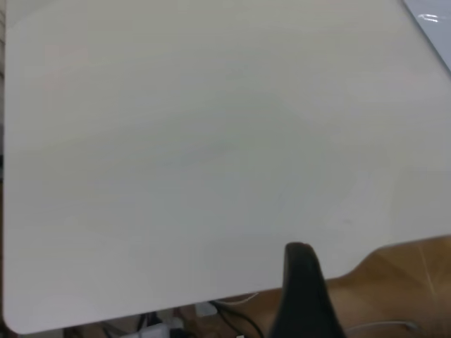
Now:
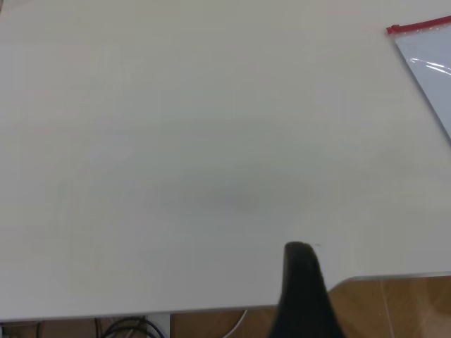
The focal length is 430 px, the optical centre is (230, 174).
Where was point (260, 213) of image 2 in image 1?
[288, 197]
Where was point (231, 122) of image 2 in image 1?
[247, 109]
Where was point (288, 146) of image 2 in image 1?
[306, 125]
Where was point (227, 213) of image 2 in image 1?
[257, 202]
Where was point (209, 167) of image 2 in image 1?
[233, 158]
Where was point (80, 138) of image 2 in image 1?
[109, 148]
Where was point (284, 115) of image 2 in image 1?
[298, 93]
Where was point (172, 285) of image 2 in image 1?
[217, 276]
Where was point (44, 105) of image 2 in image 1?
[68, 119]
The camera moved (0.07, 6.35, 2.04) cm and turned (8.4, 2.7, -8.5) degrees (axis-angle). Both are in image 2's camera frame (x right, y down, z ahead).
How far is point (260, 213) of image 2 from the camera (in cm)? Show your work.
Same point in image 1: (288, 197)
Lens distortion: small
Without the rotation = (288, 197) rotated by (-8.4, -2.7, 8.5) degrees = (260, 268)
Shift in y = 268 - 213 = 55 px
Pixels from centre = 268 - 174 = 94 px
Depth = (focal length × move down - pixels from centre × move ahead) / shift = (430 × 6.35 - 94 × 2.04) / 55 = (2730.5 - 191.76) / 55 = 2538.74 / 55 = 46.2 cm
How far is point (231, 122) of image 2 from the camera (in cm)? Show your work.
Same point in image 1: (247, 109)
Lens distortion: small
Without the rotation = (247, 109) rotated by (-8.4, -2.7, 8.5) degrees = (231, 174)
Shift in y = 174 - 122 = 52 px
Pixels from centre = 174 - 174 = 0 px
Depth = (focal length × move down - pixels from centre × move ahead) / shift = (430 × 6.35 - 0 × 2.04) / 52 = (2730.5 - 0) / 52 = 2730.5 / 52 = 52.5 cm
